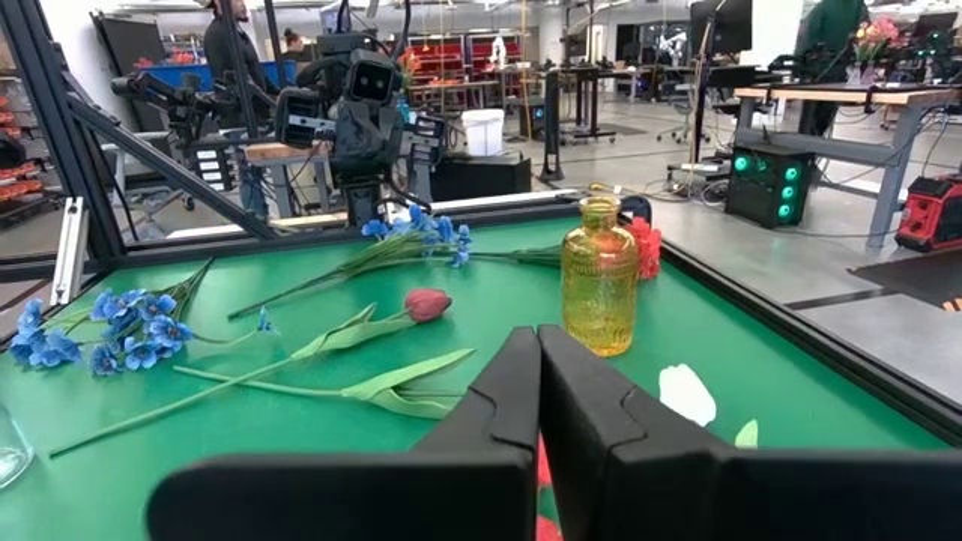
<question>Could you work out how far sideways the hand has to go to line up with the yellow vase? A rough figure will do.</question>
<answer>3 in right.</answer>
<question>How far forward along the approach axis does the red tulip at pixel (426, 301) sit relative to the gripper's fingertips? A rough figure will do.</question>
<answer>Approximately 13 in.</answer>
<question>Please say if the red tulip at pixel (426, 301) is on the left or right of the tool.</question>
<answer>Left.</answer>
